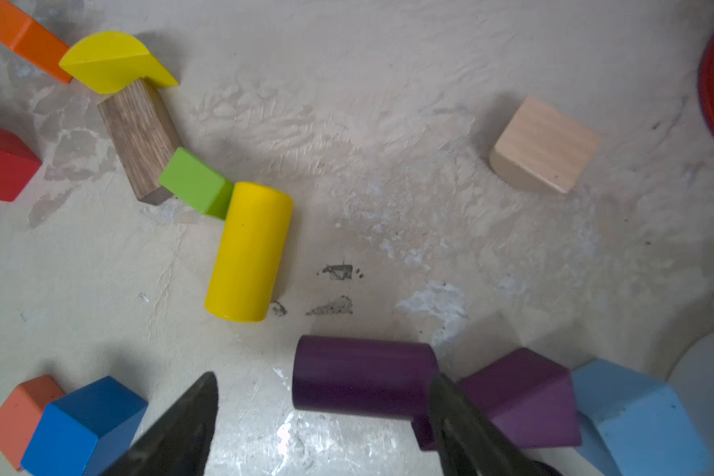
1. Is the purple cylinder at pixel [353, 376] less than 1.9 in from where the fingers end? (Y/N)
Y.
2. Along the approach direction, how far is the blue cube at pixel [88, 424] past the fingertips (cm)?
I'd say 1.2 cm.
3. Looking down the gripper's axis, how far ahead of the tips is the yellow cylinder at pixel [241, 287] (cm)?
I'd say 3.8 cm.
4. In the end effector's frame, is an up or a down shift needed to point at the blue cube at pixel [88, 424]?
You'd move down.
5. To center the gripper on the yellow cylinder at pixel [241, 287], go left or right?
My answer: left.
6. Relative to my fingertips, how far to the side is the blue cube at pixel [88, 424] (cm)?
That's 10.9 cm left.
